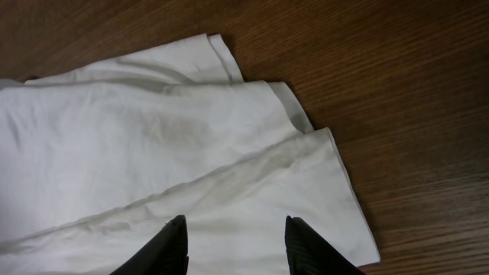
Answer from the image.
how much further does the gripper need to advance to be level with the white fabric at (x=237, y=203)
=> 10.5 cm.
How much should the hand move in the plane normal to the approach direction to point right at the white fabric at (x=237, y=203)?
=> Left 0.5 cm, down 7.5 cm.
